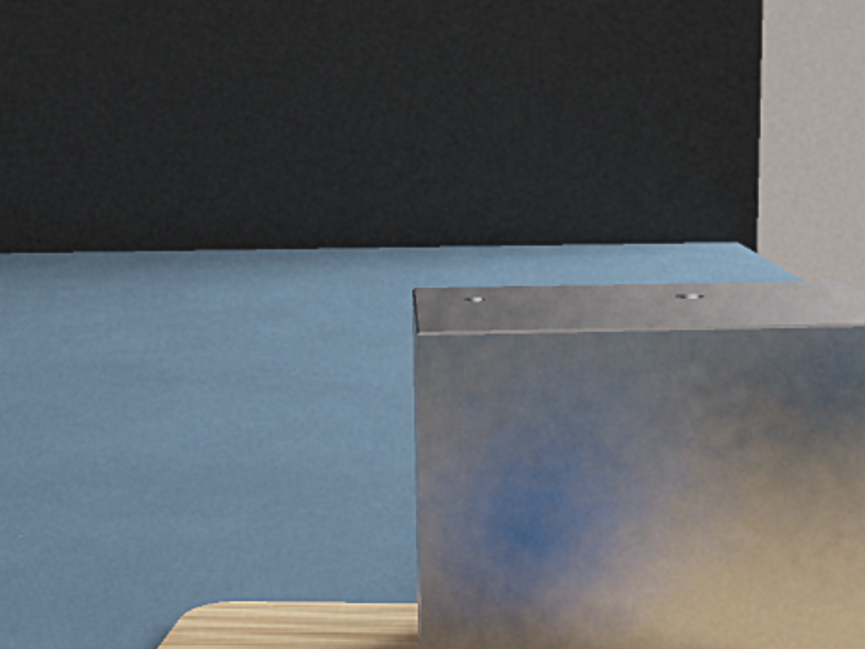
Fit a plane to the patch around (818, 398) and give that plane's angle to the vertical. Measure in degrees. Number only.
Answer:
0
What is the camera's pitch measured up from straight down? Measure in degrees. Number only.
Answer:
80
